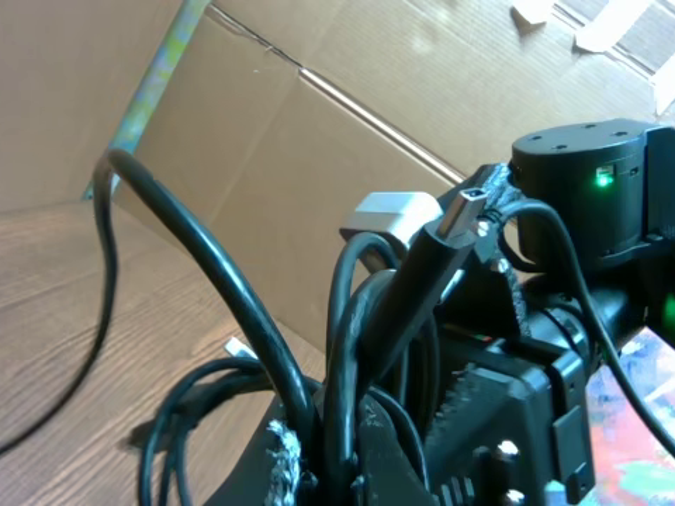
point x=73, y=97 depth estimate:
704 mm
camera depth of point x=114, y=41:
705 mm
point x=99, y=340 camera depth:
584 mm
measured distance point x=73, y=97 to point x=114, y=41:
108 mm
